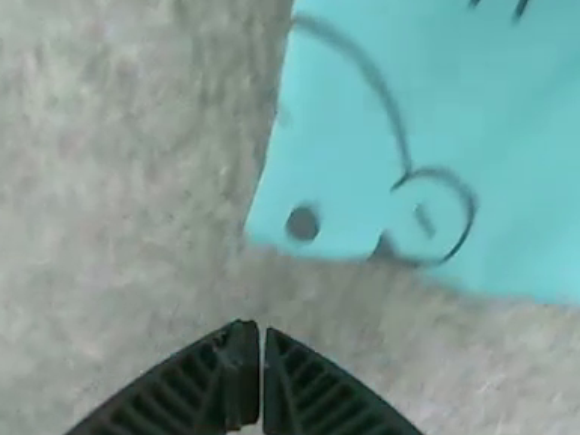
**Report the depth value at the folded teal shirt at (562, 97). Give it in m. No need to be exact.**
0.19 metres

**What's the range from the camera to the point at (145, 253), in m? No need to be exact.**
0.24 metres

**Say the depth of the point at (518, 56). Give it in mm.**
186 millimetres

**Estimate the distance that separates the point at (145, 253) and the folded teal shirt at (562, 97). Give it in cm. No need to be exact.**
14 centimetres

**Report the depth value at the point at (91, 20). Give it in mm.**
212 millimetres

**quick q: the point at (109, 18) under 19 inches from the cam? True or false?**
True

